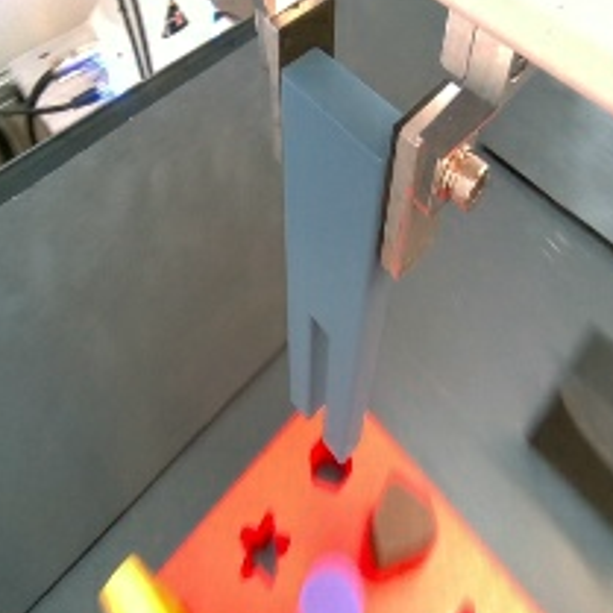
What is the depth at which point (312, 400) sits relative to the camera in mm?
242

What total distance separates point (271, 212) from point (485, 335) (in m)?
0.24

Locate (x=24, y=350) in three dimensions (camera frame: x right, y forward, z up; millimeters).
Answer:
(-214, 354, -25)

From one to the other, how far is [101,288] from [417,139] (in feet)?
1.09

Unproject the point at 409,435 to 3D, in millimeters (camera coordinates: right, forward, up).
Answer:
(96, 428, -90)

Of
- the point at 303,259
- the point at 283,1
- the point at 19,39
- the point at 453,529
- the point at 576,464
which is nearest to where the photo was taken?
the point at 283,1

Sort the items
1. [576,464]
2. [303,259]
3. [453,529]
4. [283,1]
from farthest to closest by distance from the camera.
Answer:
[576,464], [453,529], [303,259], [283,1]

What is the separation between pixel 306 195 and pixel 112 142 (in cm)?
28.1

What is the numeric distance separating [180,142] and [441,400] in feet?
0.99

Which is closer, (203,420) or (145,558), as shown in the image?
(145,558)

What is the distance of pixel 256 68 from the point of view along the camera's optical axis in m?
0.43

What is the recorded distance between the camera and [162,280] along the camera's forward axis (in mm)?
401

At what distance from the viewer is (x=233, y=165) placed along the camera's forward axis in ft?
1.40

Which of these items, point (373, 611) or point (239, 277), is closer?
point (373, 611)

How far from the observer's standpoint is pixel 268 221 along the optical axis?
446mm

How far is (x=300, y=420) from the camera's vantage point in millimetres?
381

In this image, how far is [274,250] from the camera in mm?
451

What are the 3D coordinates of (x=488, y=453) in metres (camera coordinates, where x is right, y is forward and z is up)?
(0.167, 0.418, -0.101)

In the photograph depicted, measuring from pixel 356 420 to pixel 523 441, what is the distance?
27.8cm

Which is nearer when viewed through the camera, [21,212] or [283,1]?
[283,1]

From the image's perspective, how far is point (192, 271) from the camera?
1.354 ft

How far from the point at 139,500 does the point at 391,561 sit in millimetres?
228

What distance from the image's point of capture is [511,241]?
0.53m
